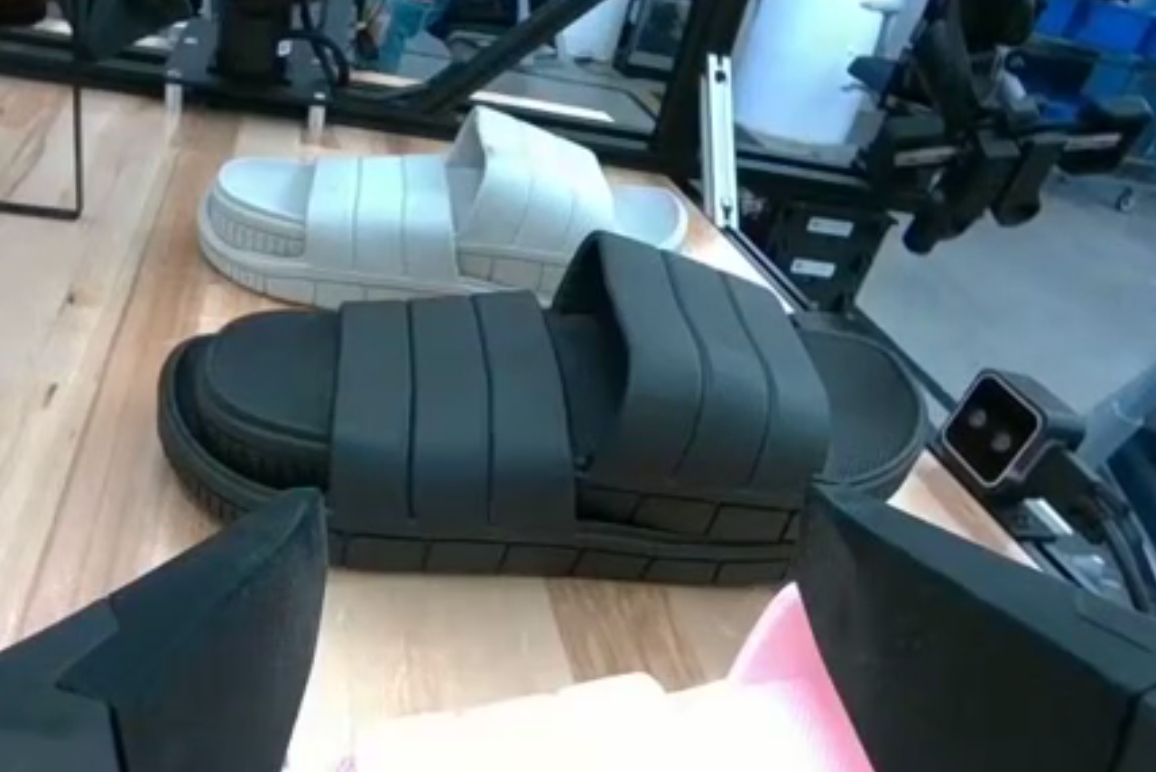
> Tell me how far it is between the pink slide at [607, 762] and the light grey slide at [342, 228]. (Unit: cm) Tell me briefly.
~30.3 centimeters
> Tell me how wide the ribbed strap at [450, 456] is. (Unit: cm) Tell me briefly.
Just about 7.7 centimeters.
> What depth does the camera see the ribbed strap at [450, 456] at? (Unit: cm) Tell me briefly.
Maybe 28.4 centimeters.
